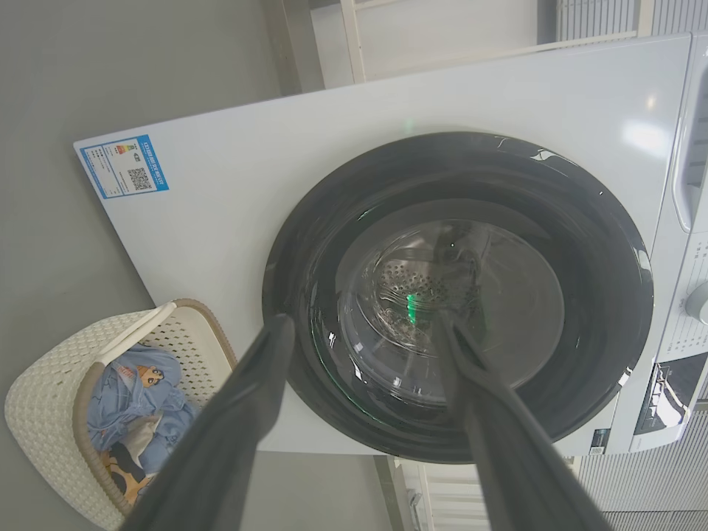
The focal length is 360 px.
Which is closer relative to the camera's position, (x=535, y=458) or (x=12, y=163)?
(x=535, y=458)

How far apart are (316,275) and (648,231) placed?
39.0 centimetres

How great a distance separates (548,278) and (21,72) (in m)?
0.676

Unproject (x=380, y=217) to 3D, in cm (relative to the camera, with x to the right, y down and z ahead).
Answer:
(3.1, -5.5, 42.1)

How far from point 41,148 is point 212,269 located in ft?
0.800

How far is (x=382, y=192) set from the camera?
0.398m

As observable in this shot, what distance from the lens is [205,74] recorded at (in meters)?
0.792

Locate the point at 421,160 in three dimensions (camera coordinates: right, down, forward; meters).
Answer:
(0.069, -0.106, 0.372)

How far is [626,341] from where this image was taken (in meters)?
0.408

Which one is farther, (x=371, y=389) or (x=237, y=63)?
(x=237, y=63)

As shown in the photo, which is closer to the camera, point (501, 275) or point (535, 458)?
point (535, 458)

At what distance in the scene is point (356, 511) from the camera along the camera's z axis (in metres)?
1.538

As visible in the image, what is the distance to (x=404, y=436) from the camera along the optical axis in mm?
546

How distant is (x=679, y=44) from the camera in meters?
0.311

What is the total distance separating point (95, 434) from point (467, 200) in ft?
1.706

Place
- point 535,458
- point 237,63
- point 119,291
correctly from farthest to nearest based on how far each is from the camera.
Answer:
point 237,63, point 119,291, point 535,458

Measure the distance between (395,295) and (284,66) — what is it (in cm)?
82.5

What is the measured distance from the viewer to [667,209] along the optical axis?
14.87 inches

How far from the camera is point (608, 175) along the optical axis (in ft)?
1.217

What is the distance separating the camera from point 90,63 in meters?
0.526

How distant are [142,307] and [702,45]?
2.444 feet

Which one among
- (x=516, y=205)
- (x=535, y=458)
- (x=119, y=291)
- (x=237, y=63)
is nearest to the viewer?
(x=535, y=458)

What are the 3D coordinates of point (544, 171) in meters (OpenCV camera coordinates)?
(0.191, -0.094, 0.357)
